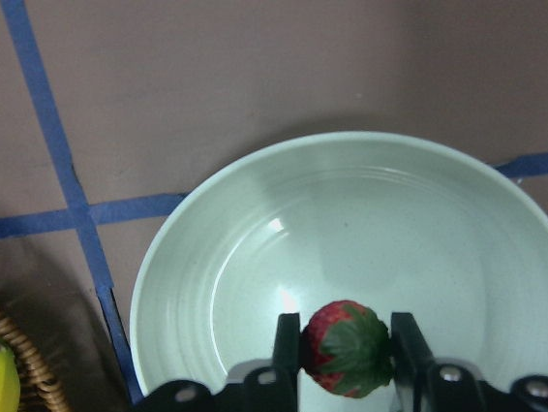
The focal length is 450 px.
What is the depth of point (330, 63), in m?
0.182
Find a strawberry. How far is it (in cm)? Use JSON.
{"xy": [347, 358], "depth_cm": 14.5}
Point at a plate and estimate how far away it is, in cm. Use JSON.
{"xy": [387, 222], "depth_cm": 19.9}
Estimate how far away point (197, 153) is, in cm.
19.7
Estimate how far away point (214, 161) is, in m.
0.197
